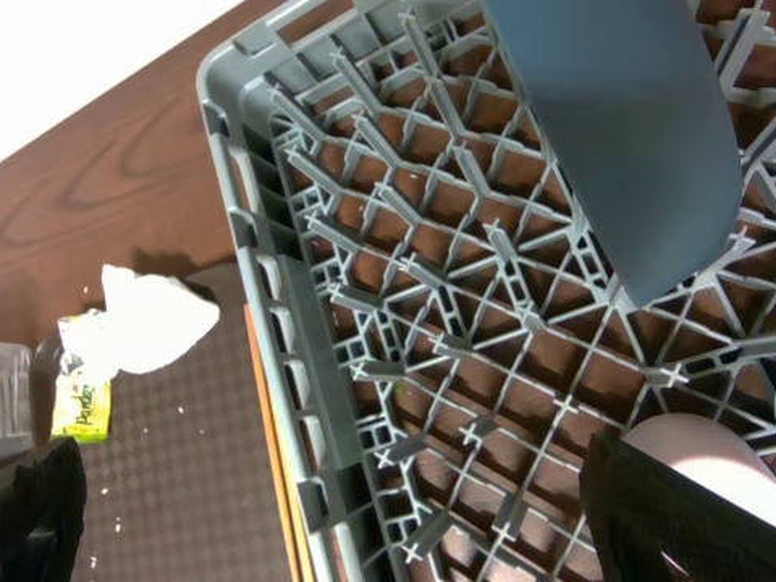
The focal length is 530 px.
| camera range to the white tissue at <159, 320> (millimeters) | 476 |
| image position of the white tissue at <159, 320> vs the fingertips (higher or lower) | higher |
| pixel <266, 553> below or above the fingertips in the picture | below |
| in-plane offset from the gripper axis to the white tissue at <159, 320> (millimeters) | left: 166, down: 153 |
